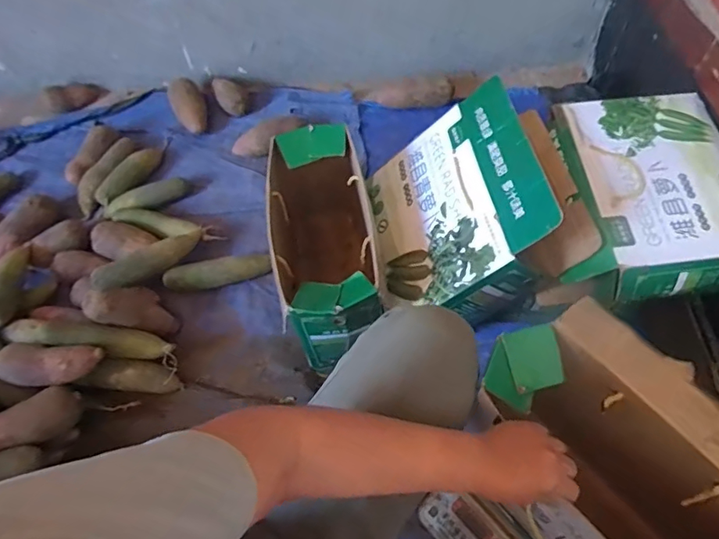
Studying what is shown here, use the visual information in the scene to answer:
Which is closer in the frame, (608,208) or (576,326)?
(576,326)

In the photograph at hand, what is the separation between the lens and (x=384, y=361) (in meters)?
0.518

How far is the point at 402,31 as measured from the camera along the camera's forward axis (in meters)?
1.230

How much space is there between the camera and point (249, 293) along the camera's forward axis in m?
0.991

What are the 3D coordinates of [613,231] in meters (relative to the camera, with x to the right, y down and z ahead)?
(0.402, -0.060, 0.764)

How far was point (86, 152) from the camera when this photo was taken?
3.632 feet

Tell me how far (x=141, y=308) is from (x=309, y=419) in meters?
0.618

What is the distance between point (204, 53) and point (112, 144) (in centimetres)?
31.5

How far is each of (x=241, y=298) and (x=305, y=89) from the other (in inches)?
24.99

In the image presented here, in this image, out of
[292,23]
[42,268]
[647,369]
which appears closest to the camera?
[647,369]

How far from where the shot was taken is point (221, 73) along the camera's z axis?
50.46 inches

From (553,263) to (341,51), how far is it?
797 mm

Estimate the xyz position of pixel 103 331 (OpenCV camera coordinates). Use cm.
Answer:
(-40.5, 9.9, 82.9)

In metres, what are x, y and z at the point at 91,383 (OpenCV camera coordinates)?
(-0.418, 0.180, 0.818)

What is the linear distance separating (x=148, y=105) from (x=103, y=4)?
8.67 inches

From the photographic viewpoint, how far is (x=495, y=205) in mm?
761

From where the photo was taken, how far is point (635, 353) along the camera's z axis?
57.7 centimetres

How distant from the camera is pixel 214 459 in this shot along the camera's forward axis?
0.282 meters

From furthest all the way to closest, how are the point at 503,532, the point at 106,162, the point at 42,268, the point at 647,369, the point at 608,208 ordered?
the point at 106,162
the point at 42,268
the point at 608,208
the point at 503,532
the point at 647,369

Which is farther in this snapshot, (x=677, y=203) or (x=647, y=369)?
(x=677, y=203)

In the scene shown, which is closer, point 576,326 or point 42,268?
point 576,326

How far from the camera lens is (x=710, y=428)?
1.694ft

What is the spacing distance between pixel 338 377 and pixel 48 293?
66.3cm
